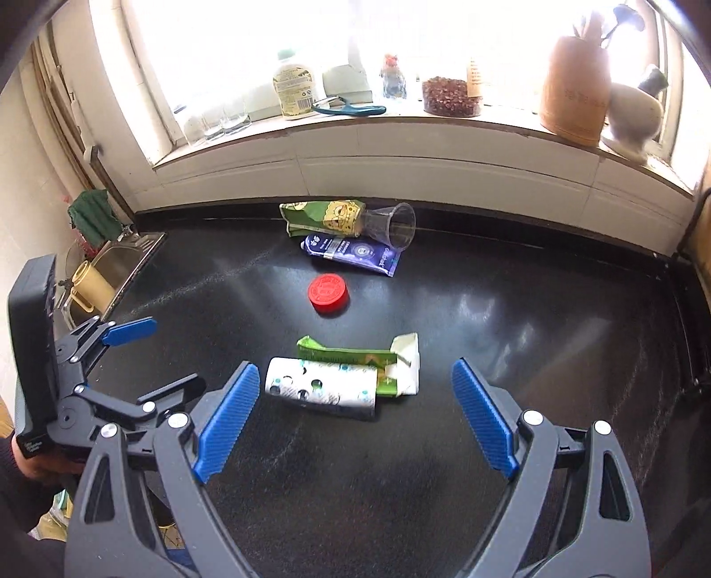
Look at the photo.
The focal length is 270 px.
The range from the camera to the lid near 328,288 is fourteen inches.
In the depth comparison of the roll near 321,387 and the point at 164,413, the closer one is the point at 164,413.
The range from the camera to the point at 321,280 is fourteen inches.
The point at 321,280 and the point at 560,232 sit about fourteen inches from each other.
